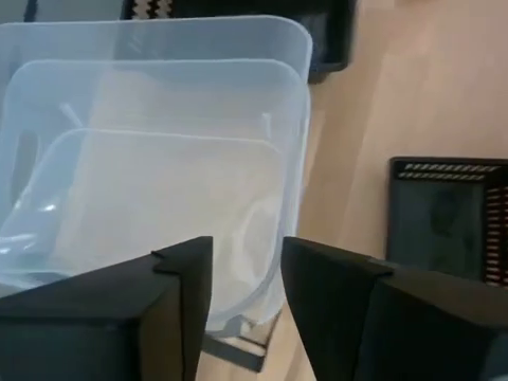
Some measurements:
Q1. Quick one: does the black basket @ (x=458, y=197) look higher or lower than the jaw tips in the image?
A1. Higher.

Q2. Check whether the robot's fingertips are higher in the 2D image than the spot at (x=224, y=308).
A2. Yes.

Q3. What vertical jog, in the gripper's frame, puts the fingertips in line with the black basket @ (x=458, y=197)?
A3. Down 66mm.

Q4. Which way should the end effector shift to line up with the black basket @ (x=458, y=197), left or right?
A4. Right.

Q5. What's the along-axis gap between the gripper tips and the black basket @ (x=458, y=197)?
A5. 228mm.

